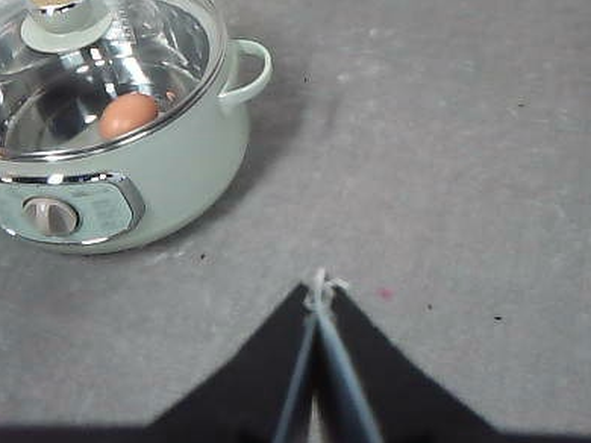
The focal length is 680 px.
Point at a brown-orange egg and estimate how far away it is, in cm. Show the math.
Pixel: (128, 114)
Endpoints: (99, 125), (153, 102)
Size in pixels = √((153 − 99)² + (125 − 102)²) = 59 px
Actual size ≈ 5.0 cm
Distance from the camera = focal length × actual size / size in pixels = 680 × 5.0 / 59 = 57.6 cm
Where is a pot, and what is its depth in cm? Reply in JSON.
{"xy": [85, 170], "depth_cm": 48.3}
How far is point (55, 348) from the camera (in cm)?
52.6
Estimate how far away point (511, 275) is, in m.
0.546
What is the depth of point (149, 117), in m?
0.588
